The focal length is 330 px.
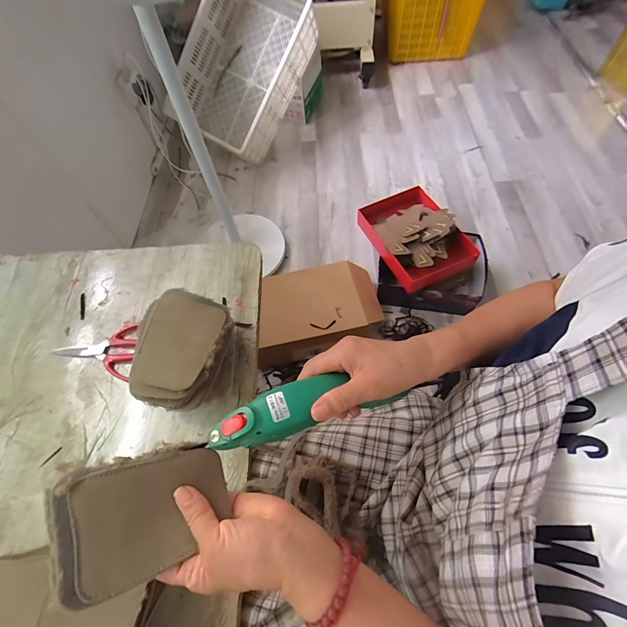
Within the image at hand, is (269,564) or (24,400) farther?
(24,400)

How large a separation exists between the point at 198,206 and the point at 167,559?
54.90 inches

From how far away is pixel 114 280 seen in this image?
603 mm

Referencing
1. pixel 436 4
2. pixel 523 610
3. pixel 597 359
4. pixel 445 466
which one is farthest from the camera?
pixel 436 4

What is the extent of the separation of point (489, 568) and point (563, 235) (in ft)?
4.734

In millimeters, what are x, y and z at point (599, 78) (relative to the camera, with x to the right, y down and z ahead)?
(1508, -1241, 1763)

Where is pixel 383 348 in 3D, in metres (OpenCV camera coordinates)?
(0.066, 0.033, 0.315)

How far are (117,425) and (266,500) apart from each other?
303 millimetres

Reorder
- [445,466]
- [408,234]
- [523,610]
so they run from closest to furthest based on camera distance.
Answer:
[523,610] → [445,466] → [408,234]

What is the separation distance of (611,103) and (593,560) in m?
2.396

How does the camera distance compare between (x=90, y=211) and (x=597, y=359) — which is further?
(x=90, y=211)

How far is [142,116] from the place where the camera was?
1.401 meters

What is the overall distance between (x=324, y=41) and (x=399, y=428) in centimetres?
224.9

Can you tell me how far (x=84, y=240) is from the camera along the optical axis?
1.131 meters

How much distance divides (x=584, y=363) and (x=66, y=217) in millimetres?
1327

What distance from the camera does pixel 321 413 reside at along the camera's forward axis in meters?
0.291

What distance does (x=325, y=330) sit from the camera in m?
1.006

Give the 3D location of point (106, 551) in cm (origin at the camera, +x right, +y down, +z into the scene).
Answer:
(-15.7, 18.0, 25.4)

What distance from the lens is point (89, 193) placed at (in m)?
1.061

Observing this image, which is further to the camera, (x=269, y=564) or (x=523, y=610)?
(x=269, y=564)

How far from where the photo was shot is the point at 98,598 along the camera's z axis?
246mm

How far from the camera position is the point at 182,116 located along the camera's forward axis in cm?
83.4

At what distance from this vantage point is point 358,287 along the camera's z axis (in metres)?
1.100
